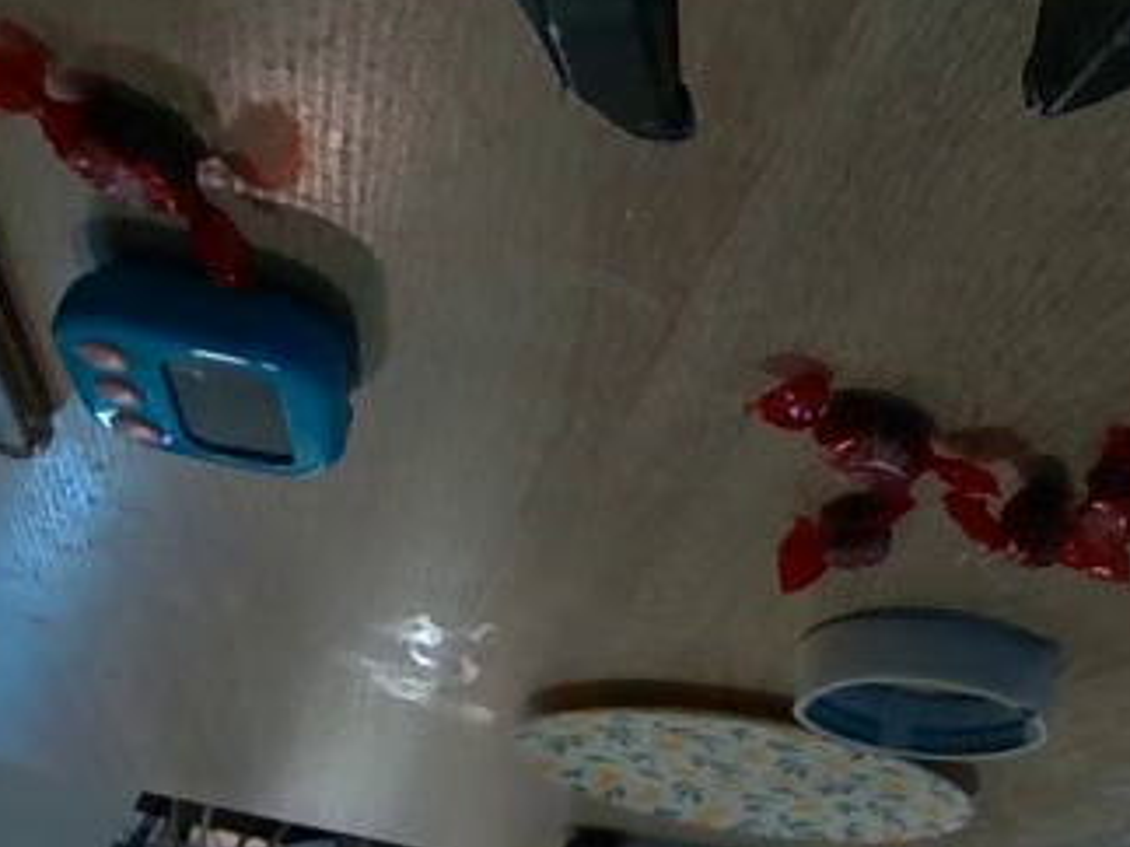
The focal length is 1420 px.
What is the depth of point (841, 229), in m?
0.24
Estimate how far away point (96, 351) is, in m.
0.29
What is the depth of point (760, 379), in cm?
29.5
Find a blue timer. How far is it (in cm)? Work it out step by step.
Location: (204, 372)
Opposite edges: (55, 328), (347, 401)
Size in pixels = sqrt((347 - 55)^2 + (401 - 328)^2) = 301 px
Physical size ≈ 5.9 cm
Distance from the camera = focal length * physical size / size in pixels = 1420 * 5.9 / 301 = 27.8 cm
